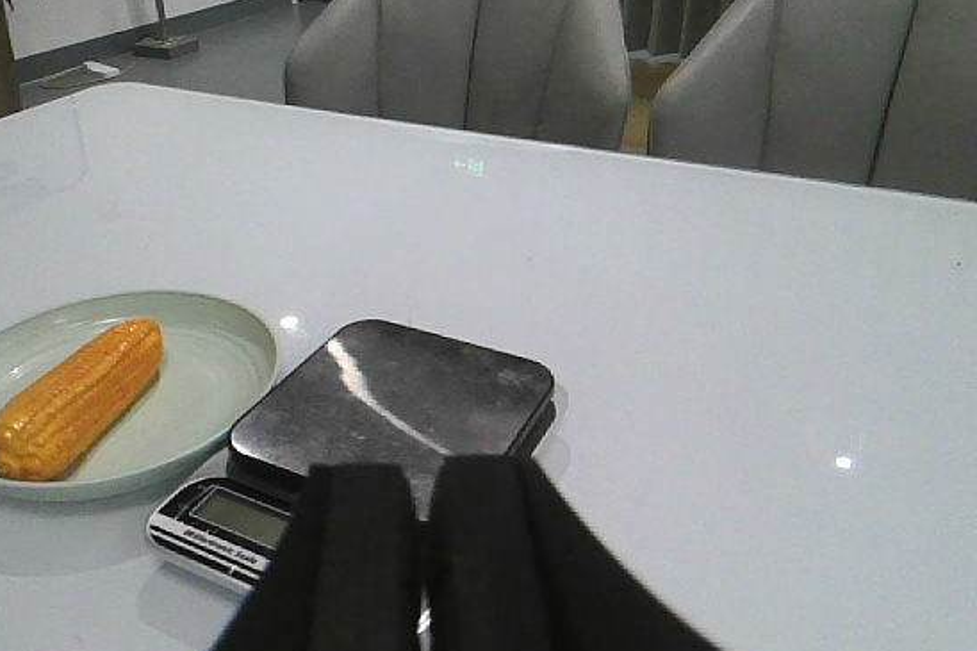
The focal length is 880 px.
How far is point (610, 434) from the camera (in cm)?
49.5
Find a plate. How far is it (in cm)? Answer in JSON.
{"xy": [218, 368], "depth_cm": 55.2}
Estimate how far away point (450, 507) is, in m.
0.095
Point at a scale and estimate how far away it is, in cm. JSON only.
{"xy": [389, 395], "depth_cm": 46.9}
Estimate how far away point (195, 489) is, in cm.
43.0
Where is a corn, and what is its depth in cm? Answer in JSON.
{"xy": [52, 423], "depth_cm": 45.5}
